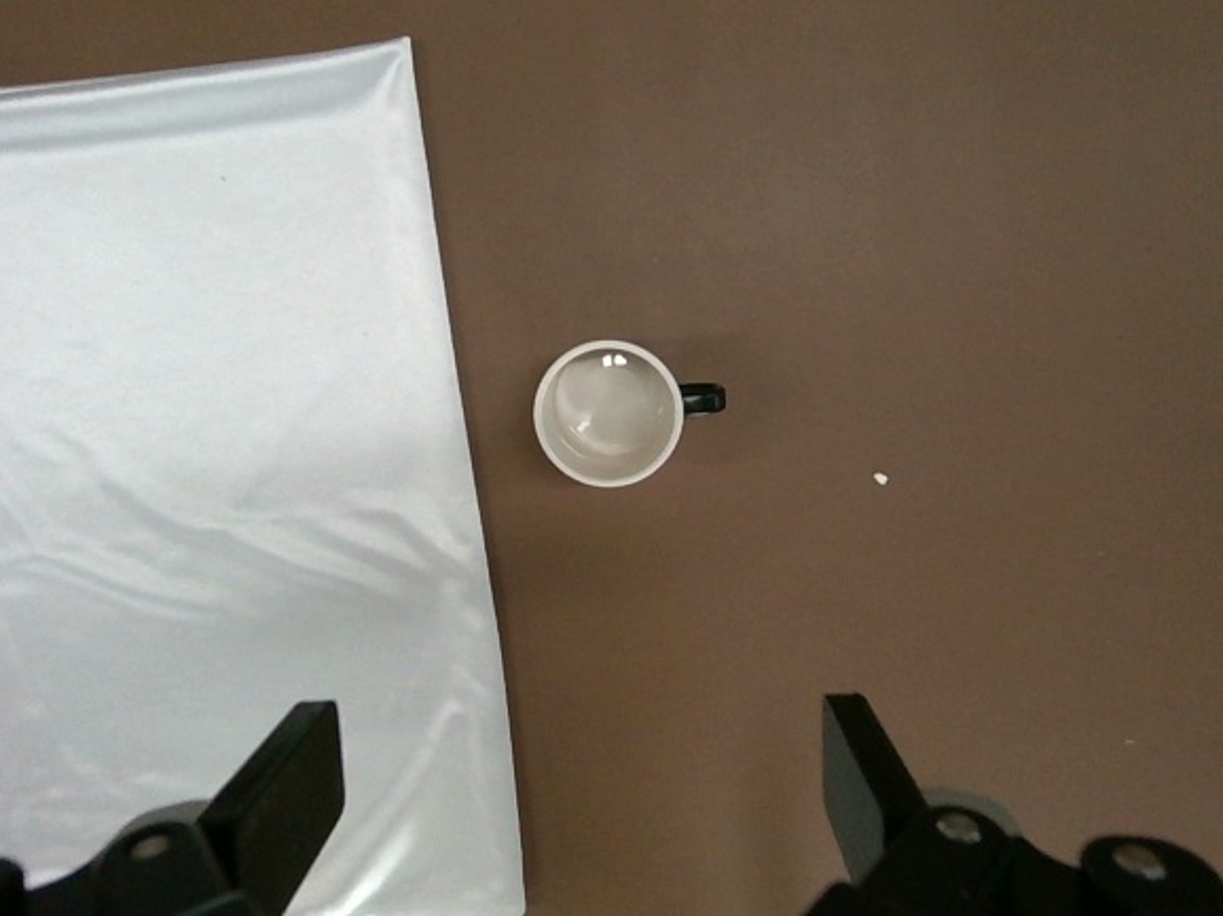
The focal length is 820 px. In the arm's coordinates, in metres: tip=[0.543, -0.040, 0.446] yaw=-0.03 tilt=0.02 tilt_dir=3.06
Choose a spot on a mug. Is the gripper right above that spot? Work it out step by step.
Mug: pixel (612, 413)
Where the gripper would land: (630, 422)
Offset right in the picture ≈ -0.013 m
Offset up in the picture ≈ 0.007 m
Picture right, in the arm's axes = (cos(yaw), sin(yaw)) = (cos(-0.03), sin(-0.03)) = (1.000, -0.030)
Picture up, in the arm's axes = (-sin(yaw), cos(yaw)) = (0.030, 1.000)
Move = offset right * picture right + offset up * picture up = -0.013 * (1.000, -0.030) + 0.007 * (0.030, 1.000) = (-0.013, 0.007) m
New position = tip + move = (0.543, -0.040) + (-0.013, 0.007) = (0.530, -0.033) m
Length of the move = sqrt((-0.013)^2 + 0.007^2) = 0.015 m
Lined up (within 0.02 m)? 0.015 < 0.02, so yes
